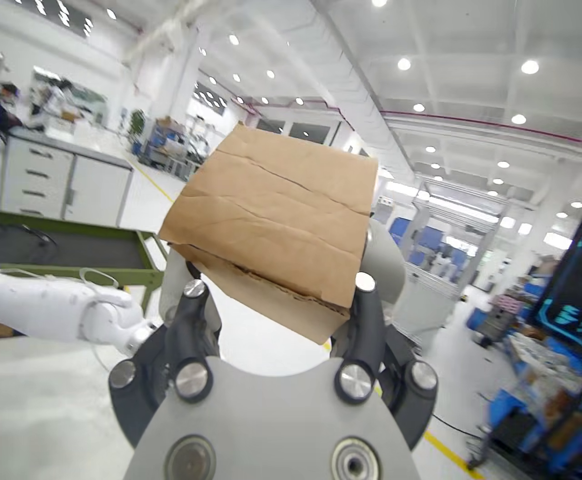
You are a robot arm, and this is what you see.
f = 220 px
sensor-to-point at column 451, row 82 distance	4.48 m
the point at column 238, row 324 vs the point at column 186, row 48 closest	The point at column 238, row 324
the point at column 242, row 73 camera range	7.21 m
the point at column 213, row 121 vs the point at column 453, row 353 farther	The point at column 213, row 121
lens-to-point at column 254, row 56 distance	6.15 m
